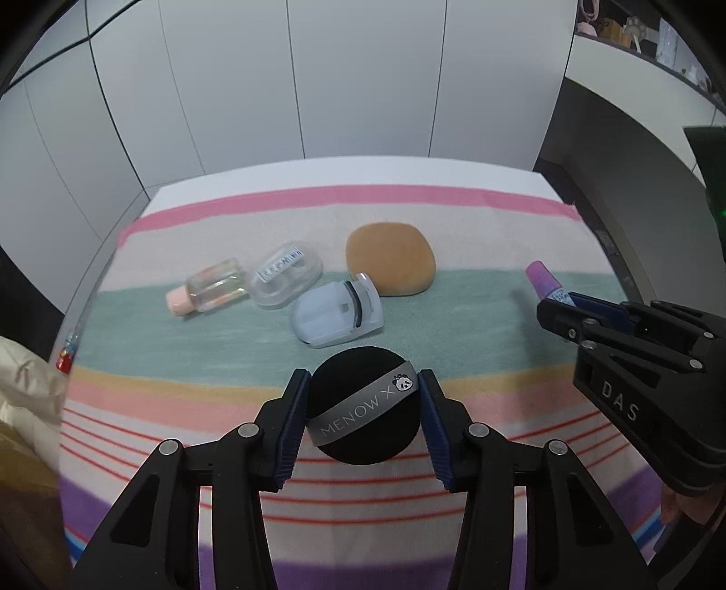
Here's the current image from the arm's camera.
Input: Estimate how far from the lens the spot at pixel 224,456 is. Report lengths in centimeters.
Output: Approximately 6.1 centimeters.
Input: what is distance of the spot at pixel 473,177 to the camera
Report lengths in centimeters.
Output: It's about 28.0 centimeters away.
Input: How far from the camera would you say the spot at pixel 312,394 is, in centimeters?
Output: It's roughly 11.2 centimeters from the lens.
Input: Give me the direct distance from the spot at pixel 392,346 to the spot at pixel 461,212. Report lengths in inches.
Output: Around 6.1 inches.
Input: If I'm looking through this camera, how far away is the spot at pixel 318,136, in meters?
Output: I'd estimate 0.871 meters.
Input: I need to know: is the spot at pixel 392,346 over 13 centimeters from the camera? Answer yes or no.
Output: Yes.
